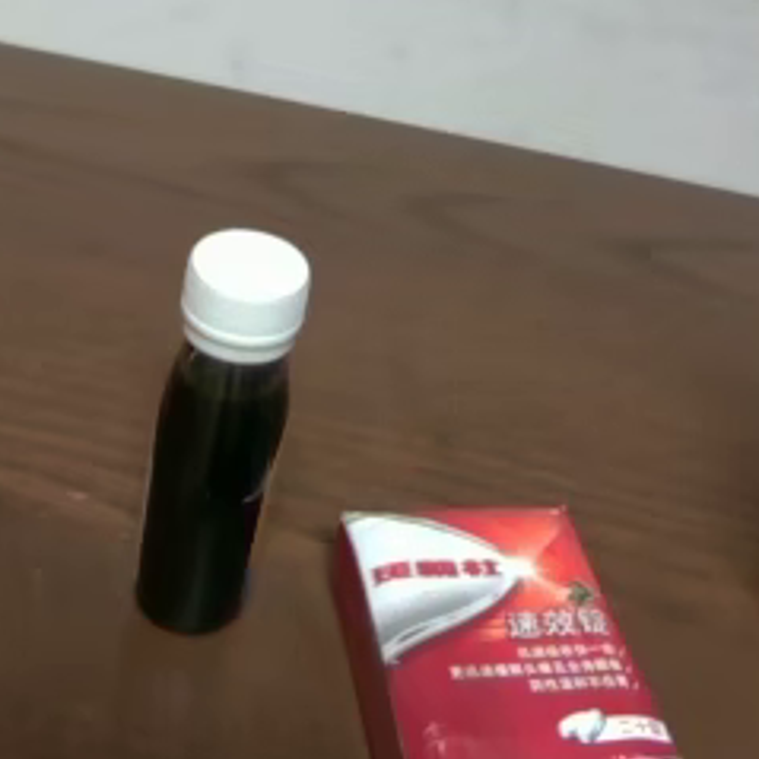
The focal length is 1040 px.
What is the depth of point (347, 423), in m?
0.38
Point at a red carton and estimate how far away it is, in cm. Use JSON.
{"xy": [519, 738], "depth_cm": 24.4}
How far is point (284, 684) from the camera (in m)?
0.29
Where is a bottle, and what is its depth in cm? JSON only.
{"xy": [223, 417], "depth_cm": 25.0}
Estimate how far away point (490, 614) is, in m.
0.27
